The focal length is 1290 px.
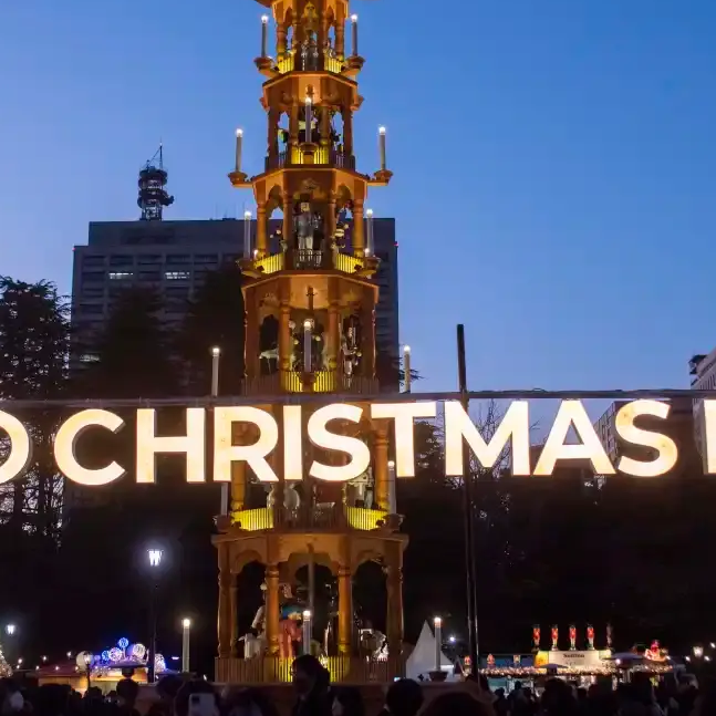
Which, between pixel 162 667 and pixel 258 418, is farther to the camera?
pixel 162 667

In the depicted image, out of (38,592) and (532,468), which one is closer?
(532,468)

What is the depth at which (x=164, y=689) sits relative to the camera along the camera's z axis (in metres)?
9.87

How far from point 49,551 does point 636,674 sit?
43133 millimetres

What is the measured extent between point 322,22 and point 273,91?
2311 mm

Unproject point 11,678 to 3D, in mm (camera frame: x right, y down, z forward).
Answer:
(-4640, 4298, 17189)

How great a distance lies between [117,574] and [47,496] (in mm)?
9885

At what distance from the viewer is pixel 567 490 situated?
189 ft

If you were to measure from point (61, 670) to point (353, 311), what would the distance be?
58.6ft

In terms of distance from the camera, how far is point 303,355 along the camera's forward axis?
29.4m

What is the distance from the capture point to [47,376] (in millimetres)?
61354

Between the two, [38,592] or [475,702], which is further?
[38,592]

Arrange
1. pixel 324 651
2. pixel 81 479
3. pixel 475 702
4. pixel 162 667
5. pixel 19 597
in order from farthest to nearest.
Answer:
pixel 19 597 → pixel 162 667 → pixel 324 651 → pixel 81 479 → pixel 475 702

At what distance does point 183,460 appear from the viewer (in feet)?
177

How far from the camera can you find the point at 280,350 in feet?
98.3

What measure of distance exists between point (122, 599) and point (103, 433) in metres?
6.89

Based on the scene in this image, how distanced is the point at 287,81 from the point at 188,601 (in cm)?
2534

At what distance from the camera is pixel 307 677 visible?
35.3ft

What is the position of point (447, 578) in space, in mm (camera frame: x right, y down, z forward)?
(3534, 8700, 51142)

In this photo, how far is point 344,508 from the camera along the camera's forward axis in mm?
28737

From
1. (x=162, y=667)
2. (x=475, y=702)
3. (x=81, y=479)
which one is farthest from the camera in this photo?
(x=162, y=667)

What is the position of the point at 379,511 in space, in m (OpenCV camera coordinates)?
(0.47, 3.46, 29.07)

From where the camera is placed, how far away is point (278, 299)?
30.4 m
